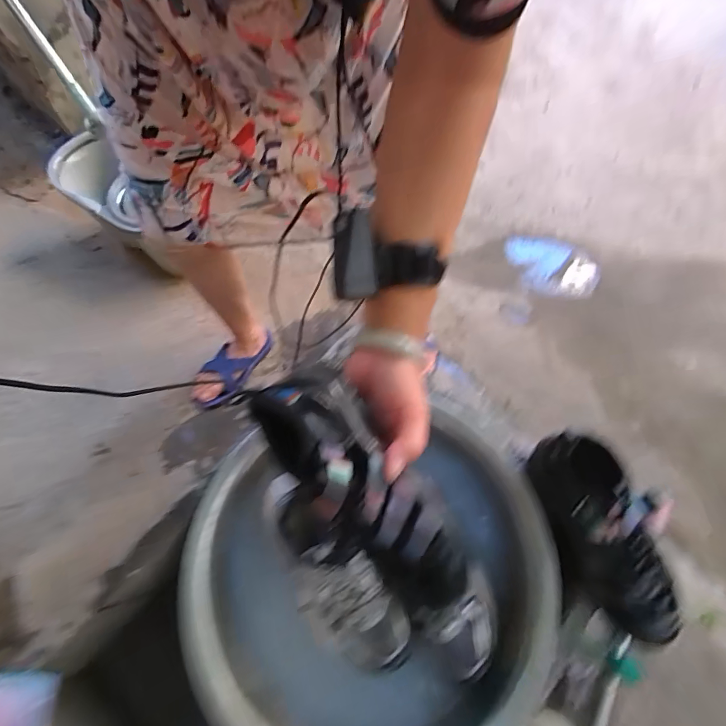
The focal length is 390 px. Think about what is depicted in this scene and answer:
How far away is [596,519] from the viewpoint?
0.371 metres

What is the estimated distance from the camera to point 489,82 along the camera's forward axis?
0.276 meters

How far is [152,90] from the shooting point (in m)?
0.465

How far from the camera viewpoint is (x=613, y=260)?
52.15 inches

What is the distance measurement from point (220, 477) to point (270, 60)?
0.474 metres

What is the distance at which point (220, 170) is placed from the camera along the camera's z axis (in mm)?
549

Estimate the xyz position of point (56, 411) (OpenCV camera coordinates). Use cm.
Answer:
(-79.4, 12.5, 100.4)

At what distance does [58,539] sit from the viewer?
0.846 m

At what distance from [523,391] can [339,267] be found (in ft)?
2.957

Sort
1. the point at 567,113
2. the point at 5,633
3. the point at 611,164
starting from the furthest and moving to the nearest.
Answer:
the point at 567,113, the point at 611,164, the point at 5,633

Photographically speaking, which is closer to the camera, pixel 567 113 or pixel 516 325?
pixel 516 325

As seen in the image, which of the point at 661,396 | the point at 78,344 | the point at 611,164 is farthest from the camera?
the point at 611,164

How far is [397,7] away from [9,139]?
7.264ft

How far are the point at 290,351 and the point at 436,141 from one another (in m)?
0.839

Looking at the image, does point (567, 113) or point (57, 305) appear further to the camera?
point (567, 113)

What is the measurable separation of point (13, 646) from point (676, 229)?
2.099 m

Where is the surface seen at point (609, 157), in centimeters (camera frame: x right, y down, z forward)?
(96.7, -80.6, 152.1)

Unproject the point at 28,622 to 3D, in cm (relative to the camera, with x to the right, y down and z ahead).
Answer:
(-62.1, 48.2, 71.8)

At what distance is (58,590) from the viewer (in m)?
0.788

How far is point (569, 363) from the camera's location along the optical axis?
1.095 metres

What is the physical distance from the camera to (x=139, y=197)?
54.6 cm

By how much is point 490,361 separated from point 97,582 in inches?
43.24

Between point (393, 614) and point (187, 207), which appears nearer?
point (393, 614)
